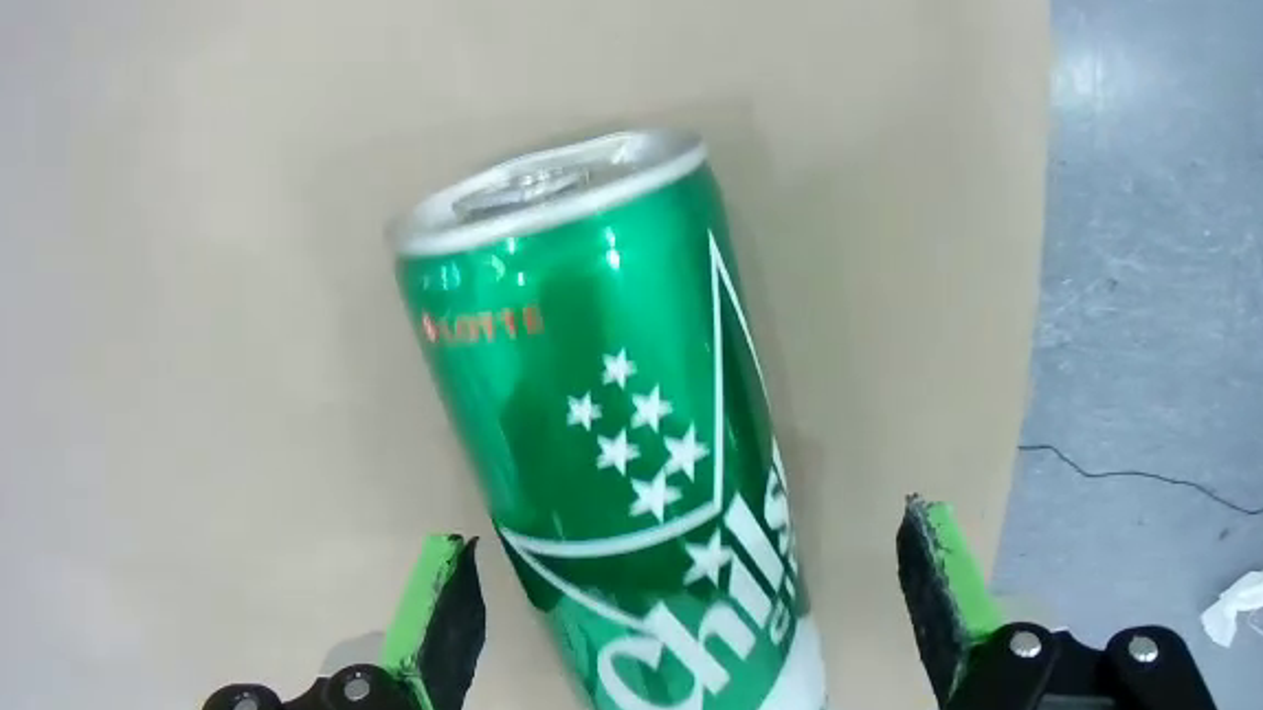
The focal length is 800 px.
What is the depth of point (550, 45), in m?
0.141
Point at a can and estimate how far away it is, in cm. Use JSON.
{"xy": [627, 486], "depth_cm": 11.3}
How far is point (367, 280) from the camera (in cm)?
15.9
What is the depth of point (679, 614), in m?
0.123
